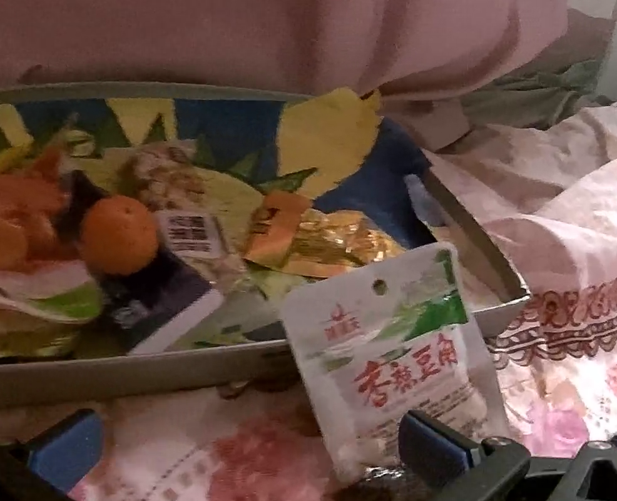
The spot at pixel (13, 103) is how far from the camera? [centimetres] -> ~30.4 centimetres
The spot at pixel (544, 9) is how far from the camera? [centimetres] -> ~45.4 centimetres
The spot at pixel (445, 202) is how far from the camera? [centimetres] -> ~34.4 centimetres
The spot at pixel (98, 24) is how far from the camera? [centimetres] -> ~40.9 centimetres
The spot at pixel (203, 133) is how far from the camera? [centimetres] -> ~36.8 centimetres
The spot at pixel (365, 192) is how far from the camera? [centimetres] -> ~37.1 centimetres
